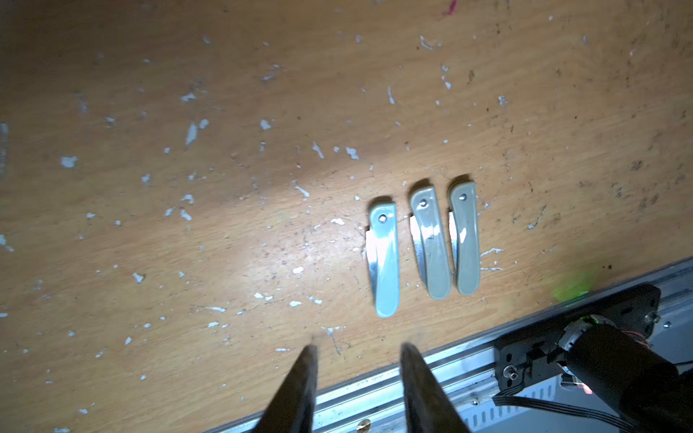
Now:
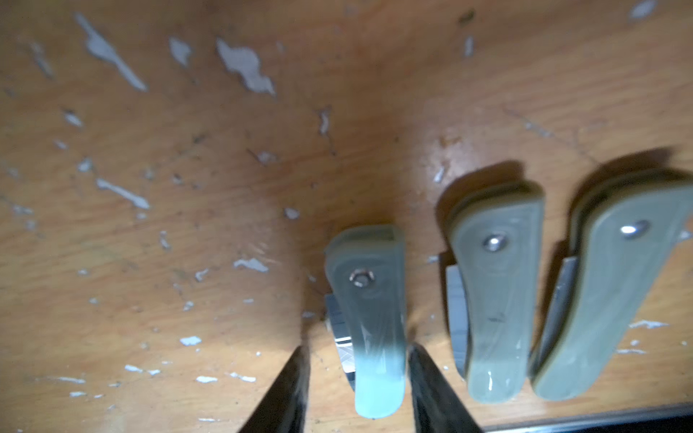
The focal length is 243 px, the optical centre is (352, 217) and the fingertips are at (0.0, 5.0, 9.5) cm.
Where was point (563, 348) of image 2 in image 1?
[460, 262]
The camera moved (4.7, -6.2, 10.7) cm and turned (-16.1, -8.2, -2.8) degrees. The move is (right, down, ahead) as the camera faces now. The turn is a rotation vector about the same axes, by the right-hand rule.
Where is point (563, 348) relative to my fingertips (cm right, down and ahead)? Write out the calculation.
In image 1: (460, 262)
Lens distortion: small
Without the rotation = (460, 262) rotated by (16.1, 8.2, 2.8) degrees = (502, 200)
Shift in y = 200 − 348 = -148 px
Pixels from centre = 200 − 217 = -17 px
Depth = (focal length × move down − pixels from centre × move ahead) ÷ shift = (243 × (-6.2) − (-17) × 10.7) ÷ (-148) = (-1506.6 − (-181.9)) ÷ (-148) = -1324.7 ÷ (-148) = 9.0 cm
Right of the camera ≈ 7.8 cm
Down from the camera ≈ 4.5 cm
From the fingertips = (right, down, depth) − fingertips = (7.8, 4.5, 9.0) − (0.0, 5.0, 9.5) = (7.8, -0.5, -0.5) cm
Between the fingers? no
